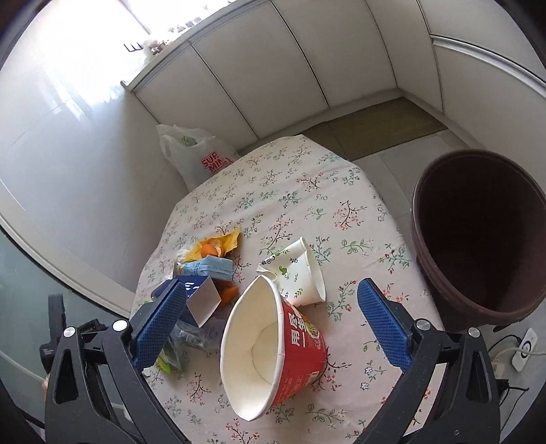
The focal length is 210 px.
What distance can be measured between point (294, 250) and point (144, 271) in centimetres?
49.0

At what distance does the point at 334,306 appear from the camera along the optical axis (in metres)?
0.234

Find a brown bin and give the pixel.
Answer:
[478, 232]

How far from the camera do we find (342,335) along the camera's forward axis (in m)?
0.208

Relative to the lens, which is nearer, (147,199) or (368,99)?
(147,199)

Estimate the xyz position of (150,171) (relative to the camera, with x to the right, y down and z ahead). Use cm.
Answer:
(-55.2, -22.9, 81.4)

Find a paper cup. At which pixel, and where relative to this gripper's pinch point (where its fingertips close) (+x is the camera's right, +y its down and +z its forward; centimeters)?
(300, 273), offset (3.1, 2.2, 11.3)

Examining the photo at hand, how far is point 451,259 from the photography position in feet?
1.091

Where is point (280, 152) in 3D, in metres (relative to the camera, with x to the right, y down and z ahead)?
(0.018, -0.179, 0.512)

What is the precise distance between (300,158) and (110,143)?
0.767 meters

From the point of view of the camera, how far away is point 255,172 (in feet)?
1.676

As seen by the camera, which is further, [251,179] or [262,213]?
[251,179]

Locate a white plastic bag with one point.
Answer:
(195,153)

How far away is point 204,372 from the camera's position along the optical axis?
252 mm

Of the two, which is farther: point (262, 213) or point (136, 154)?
point (136, 154)

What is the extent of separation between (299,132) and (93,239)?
3.422 feet

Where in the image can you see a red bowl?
[273, 355]

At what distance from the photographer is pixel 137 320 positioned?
0.072 meters

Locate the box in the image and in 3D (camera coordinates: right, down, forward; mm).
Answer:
(201, 297), at (-95, 97, 253)

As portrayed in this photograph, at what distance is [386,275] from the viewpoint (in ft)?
0.729

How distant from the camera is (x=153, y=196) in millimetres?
797

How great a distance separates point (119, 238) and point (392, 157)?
3.351ft
